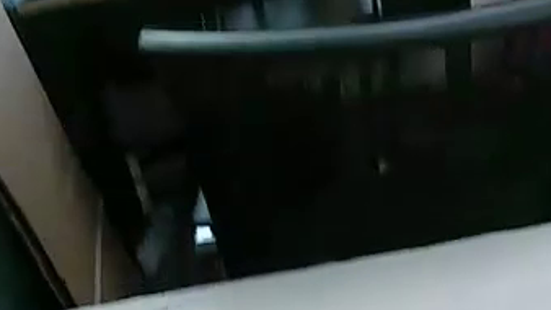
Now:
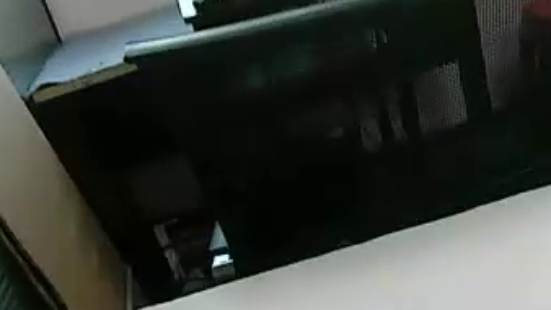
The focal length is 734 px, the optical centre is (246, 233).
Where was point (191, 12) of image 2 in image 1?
out of view
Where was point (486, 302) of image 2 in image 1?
out of view
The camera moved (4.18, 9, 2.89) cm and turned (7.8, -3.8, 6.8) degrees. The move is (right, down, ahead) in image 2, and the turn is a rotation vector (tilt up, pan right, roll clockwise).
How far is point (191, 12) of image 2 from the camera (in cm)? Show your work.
Match in image 1: out of view, so can't triangulate
Depth ≈ 125.9 cm
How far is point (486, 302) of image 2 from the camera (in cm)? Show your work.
Match in image 1: out of view, so can't triangulate
Depth ≈ 47.7 cm
